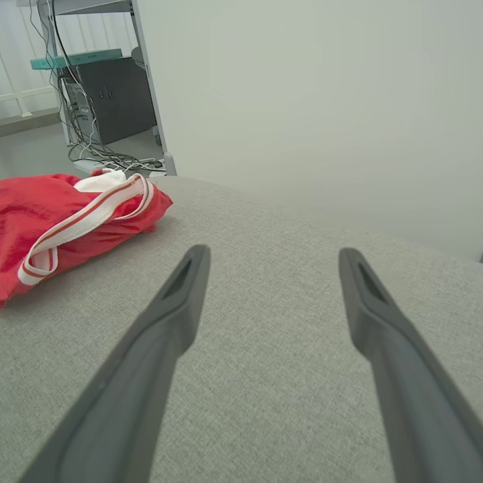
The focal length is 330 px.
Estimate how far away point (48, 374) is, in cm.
24.8
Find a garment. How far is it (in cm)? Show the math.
Pixel: (32, 232)
Edges: (4, 179), (53, 275)
Apparent size = √((53 − 4)² + (275 − 179)²) = 108 px
Actual size ≈ 10.1 cm
Depth = focal length × actual size / apparent size = 330 × 10.1 / 108 = 30.9 cm
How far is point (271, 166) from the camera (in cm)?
85.2
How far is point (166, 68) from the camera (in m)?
0.94
